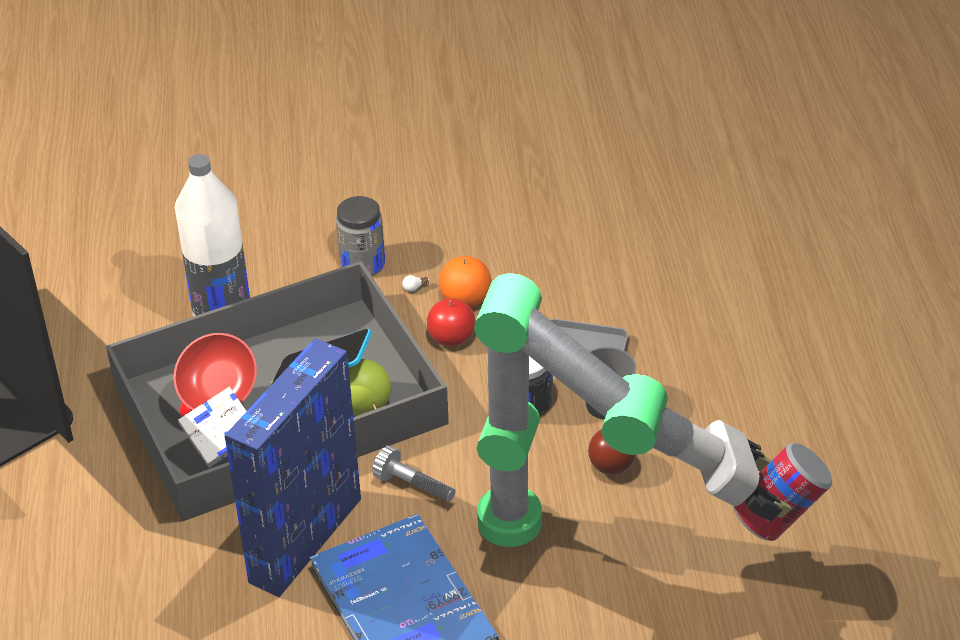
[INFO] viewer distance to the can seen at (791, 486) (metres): 2.33
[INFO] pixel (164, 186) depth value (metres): 3.11
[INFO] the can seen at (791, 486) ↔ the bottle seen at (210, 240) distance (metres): 0.90
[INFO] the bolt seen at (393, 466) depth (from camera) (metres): 2.60
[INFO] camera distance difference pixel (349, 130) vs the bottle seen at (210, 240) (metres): 0.51
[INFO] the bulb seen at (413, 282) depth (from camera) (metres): 2.89
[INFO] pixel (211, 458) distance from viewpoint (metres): 2.60
